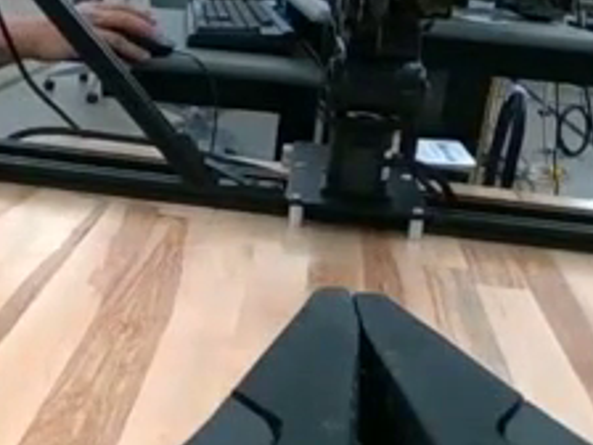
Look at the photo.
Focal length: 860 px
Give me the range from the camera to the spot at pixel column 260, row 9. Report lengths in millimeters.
~1439 mm.

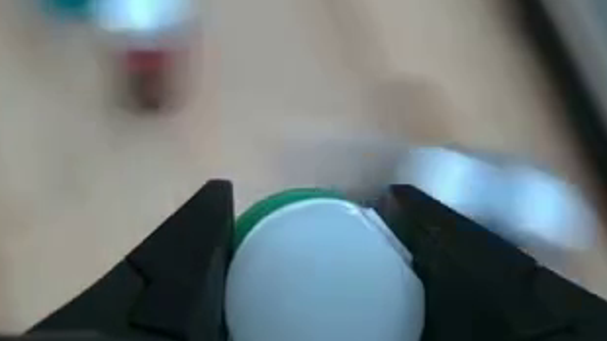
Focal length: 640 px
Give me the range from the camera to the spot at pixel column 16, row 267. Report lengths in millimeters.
~312 mm.

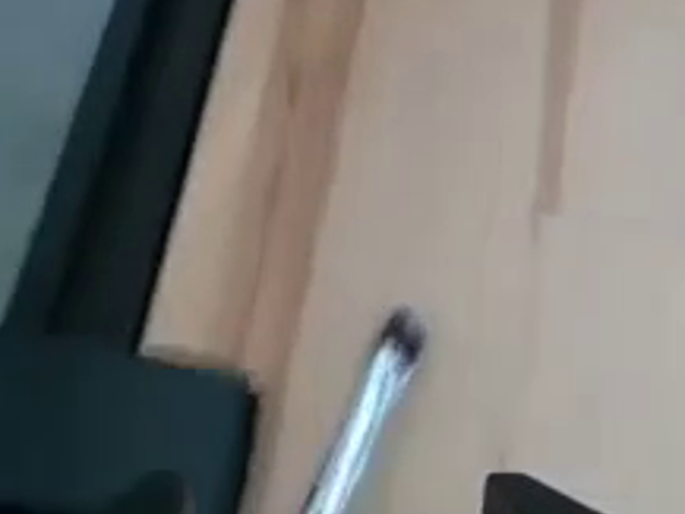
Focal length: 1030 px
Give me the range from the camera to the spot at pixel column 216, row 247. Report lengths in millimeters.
~164 mm.

